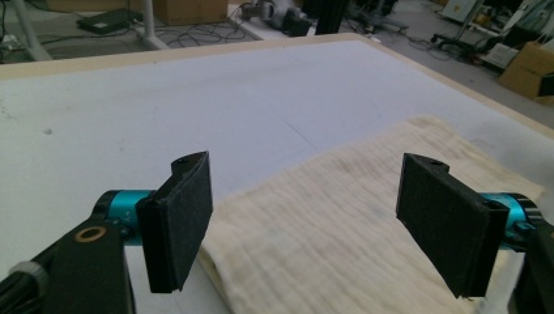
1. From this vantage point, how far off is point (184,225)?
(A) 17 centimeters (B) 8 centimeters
B
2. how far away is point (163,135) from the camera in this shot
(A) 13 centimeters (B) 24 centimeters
B
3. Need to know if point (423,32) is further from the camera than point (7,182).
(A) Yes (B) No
A
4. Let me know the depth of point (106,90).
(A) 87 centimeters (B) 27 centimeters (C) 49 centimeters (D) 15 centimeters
B
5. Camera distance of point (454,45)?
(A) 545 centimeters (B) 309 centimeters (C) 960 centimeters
B
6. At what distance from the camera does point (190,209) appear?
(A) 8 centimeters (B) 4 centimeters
A
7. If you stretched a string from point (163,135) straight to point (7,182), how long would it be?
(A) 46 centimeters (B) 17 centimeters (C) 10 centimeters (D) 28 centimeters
C
